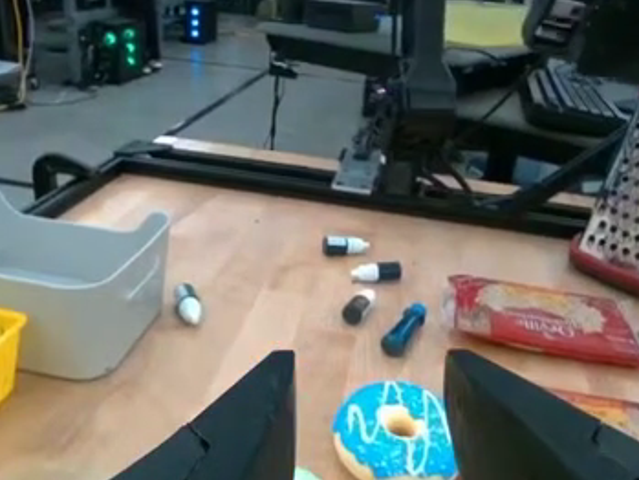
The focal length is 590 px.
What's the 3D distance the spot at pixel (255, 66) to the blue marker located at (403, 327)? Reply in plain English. The straight-line distance between the spot at pixel (255, 66) and the blue marker located at (403, 327) is 529.6cm.
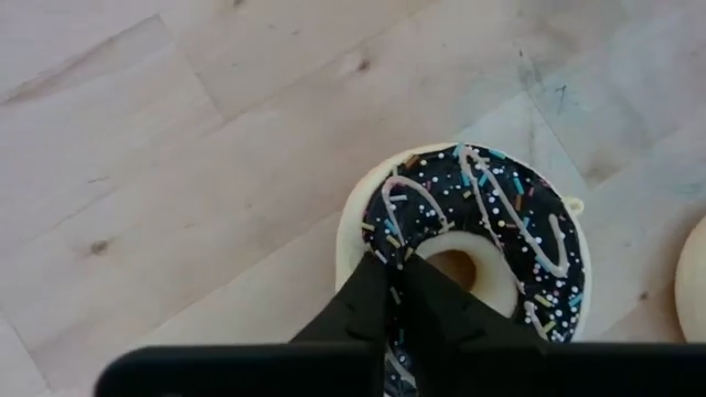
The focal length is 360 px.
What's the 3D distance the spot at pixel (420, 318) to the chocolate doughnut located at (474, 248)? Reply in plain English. The straight-line distance between the spot at pixel (420, 318) and the chocolate doughnut located at (474, 248) is 3.2cm.
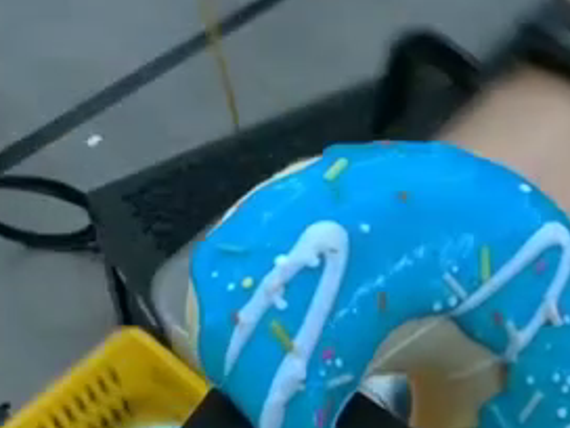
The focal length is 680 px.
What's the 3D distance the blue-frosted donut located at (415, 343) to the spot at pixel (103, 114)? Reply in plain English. The straight-line distance between the blue-frosted donut located at (415, 343) and the spot at pixel (103, 114) is 177.7cm.
